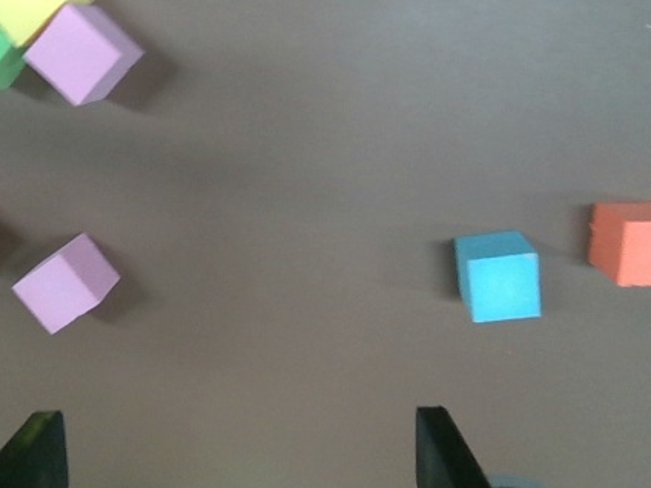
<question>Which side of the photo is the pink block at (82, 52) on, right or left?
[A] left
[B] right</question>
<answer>[A]</answer>
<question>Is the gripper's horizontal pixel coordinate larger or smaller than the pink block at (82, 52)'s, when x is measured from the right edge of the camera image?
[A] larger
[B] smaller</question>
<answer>[B]</answer>
